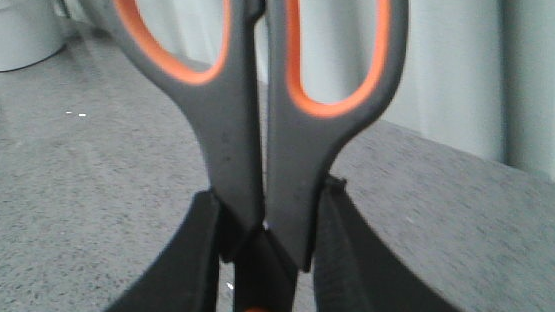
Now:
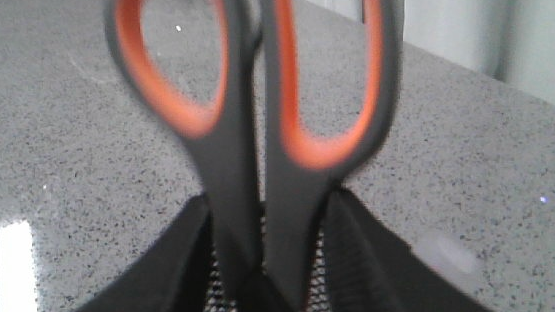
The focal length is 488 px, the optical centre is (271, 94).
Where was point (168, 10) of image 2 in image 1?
[65, 96]
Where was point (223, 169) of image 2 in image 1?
moved
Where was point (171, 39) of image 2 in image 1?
[78, 130]
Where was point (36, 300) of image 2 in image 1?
out of view
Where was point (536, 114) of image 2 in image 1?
[393, 142]
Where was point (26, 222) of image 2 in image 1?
out of view
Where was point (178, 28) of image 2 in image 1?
[81, 116]
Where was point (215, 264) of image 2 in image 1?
on the gripper
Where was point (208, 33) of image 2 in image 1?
[112, 116]
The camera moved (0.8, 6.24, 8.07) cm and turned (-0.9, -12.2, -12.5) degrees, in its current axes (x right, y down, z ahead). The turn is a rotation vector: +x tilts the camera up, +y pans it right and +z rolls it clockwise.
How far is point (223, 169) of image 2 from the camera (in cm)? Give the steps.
Same point in image 1: it moved, so can't triangulate
Depth ≈ 10.1 cm
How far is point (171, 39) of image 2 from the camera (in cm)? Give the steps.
Same point in image 1: (78, 130)
Lens distortion: small
Without the rotation = (78, 130) rotated by (0.9, 12.2, 12.5) degrees = (188, 91)
Parallax in y = 91 − 39 = 52 px
Pixels from centre = 91 − 94 = -3 px
Depth = (focal length × move down − pixels from centre × move ahead) / parallax = (488 × 6.24 − (-3) × 8.07) / 52 = (3045.12 − (-24.21)) / 52 = 3069.33 / 52 = 59.0 cm
